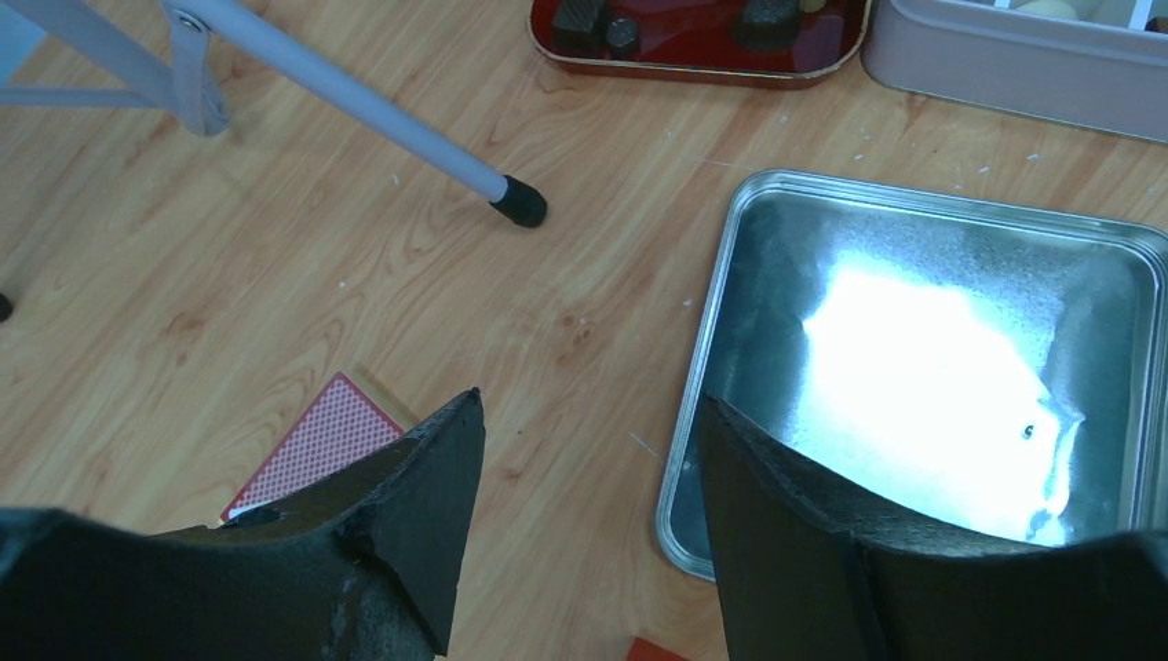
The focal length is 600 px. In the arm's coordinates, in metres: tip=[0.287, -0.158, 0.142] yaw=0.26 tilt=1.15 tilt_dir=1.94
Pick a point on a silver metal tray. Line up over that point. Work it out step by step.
Silver metal tray: pixel (934, 333)
Going straight down, the gripper lands at: (652, 443)
Error right in the picture ≈ 0.123 m
Error up in the picture ≈ 0.047 m
Picture right, in the arm's axes = (cos(yaw), sin(yaw)) = (cos(0.26), sin(0.26)) = (0.966, 0.257)
Picture up, in the arm's axes = (-sin(yaw), cos(yaw)) = (-0.257, 0.966)
Move = error right × picture right + error up × picture up = 0.123 × (0.966, 0.257) + 0.047 × (-0.257, 0.966) = (0.107, 0.077) m
Target = tip + move = (0.287, -0.158) + (0.107, 0.077) = (0.394, -0.081) m
Distance to move = √(0.107² + 0.077²) = 0.132 m
Already lined up (within 0.02 m)? 0.132 ≥ 0.02, so no
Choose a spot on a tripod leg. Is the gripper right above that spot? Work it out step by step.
Tripod leg: pixel (517, 200)
Going straight down, the gripper lands at: (652, 443)
Error right in the picture ≈ -0.061 m
Error up in the picture ≈ 0.112 m
Picture right, in the arm's axes = (cos(yaw), sin(yaw)) = (cos(0.26), sin(0.26)) = (0.966, 0.257)
Picture up, in the arm's axes = (-sin(yaw), cos(yaw)) = (-0.257, 0.966)
Move = error right × picture right + error up × picture up = -0.061 × (0.966, 0.257) + 0.112 × (-0.257, 0.966) = (-0.088, 0.093) m
Target = tip + move = (0.287, -0.158) + (-0.088, 0.093) = (0.199, -0.065) m
Distance to move = √((-0.088)² + 0.093²) = 0.128 m
Lined up (within 0.02 m)? 0.128 ≥ 0.02, so no
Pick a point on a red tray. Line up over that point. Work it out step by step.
Red tray: pixel (692, 54)
Going straight down, the gripper lands at: (652, 443)
Error right in the picture ≈ 0.024 m
Error up in the picture ≈ 0.198 m
Picture right, in the arm's axes = (cos(yaw), sin(yaw)) = (cos(0.26), sin(0.26)) = (0.966, 0.257)
Picture up, in the arm's axes = (-sin(yaw), cos(yaw)) = (-0.257, 0.966)
Move = error right × picture right + error up × picture up = 0.024 × (0.966, 0.257) + 0.198 × (-0.257, 0.966) = (-0.028, 0.197) m
Target = tip + move = (0.287, -0.158) + (-0.028, 0.197) = (0.259, 0.039) m
Distance to move = √((-0.028)² + 0.197²) = 0.199 m
Already lined up (within 0.02 m)? 0.199 ≥ 0.02, so no
